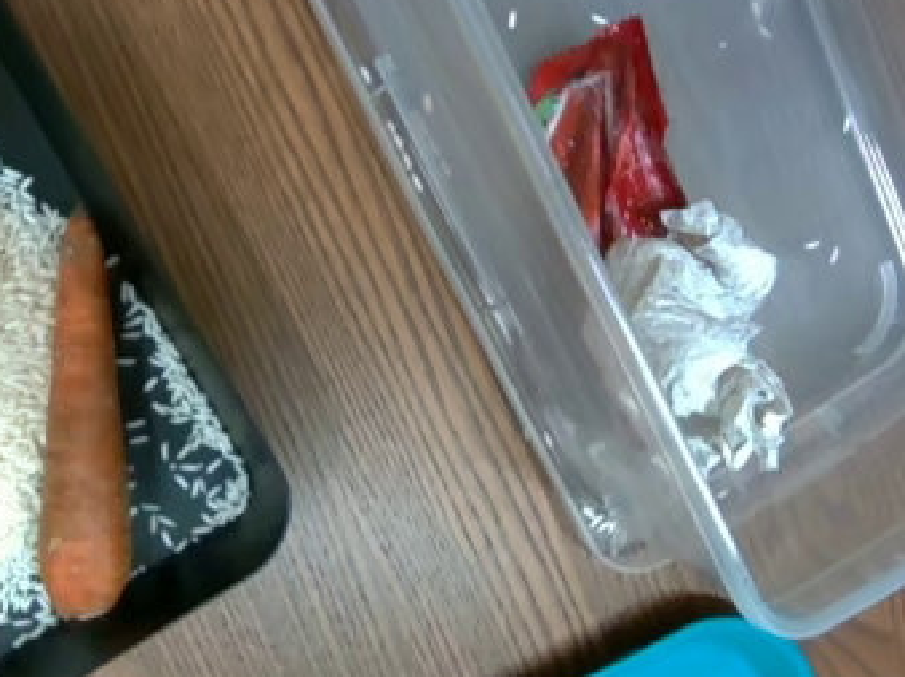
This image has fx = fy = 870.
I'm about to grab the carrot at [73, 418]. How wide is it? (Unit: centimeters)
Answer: 2.3 cm.
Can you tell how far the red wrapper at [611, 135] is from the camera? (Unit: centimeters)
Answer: 28.7 cm.
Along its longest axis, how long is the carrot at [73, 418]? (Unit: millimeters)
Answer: 128 mm.
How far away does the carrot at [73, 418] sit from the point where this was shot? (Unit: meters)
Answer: 0.271 m.
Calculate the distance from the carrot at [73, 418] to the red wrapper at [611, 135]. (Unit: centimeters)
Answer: 19.7 cm.
